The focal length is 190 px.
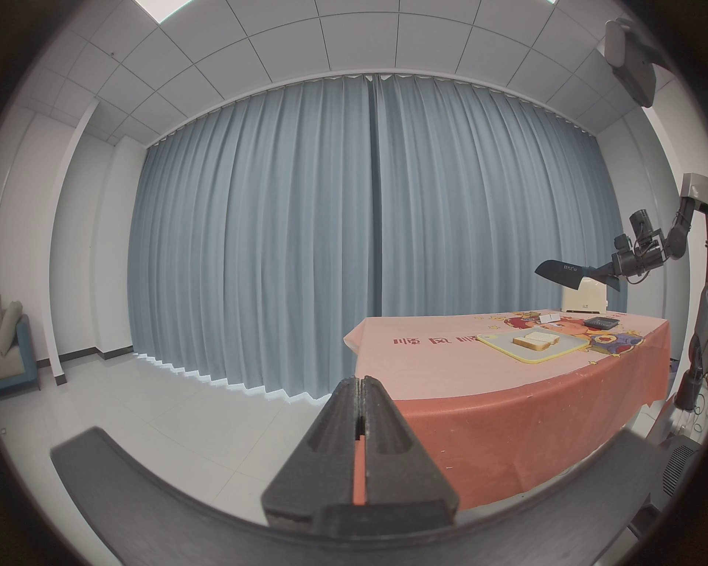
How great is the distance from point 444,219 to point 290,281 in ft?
3.81

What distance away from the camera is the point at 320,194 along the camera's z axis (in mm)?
1290

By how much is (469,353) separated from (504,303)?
122.6 cm

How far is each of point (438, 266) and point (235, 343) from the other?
164.3 centimetres

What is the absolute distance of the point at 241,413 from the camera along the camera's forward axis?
1058mm

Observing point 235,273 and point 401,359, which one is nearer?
point 401,359

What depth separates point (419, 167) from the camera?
126.0 centimetres

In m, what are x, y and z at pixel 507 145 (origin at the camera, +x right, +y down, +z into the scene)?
(1.329, -1.178, 1.138)

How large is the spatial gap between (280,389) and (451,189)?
80.62 inches

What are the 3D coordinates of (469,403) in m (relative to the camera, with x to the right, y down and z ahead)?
(0.141, 0.147, 0.185)

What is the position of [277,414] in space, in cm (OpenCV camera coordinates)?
(-52.5, 92.3, 112.1)

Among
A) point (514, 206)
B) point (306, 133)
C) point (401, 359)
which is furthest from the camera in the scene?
point (306, 133)

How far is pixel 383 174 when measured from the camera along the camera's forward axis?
1218 millimetres

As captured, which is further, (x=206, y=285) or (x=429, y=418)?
(x=206, y=285)

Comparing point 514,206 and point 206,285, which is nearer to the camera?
point 514,206

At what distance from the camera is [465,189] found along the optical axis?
1175 millimetres

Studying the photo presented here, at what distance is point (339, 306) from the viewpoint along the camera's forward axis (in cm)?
125.2

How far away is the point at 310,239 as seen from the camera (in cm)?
128.1

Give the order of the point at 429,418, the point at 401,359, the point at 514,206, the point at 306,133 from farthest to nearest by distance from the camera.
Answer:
the point at 306,133
the point at 514,206
the point at 401,359
the point at 429,418

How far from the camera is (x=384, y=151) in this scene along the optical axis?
1219 mm

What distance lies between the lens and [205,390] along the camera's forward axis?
1223 millimetres

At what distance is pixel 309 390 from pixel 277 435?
1.432ft

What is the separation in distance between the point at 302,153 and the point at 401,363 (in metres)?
1.59
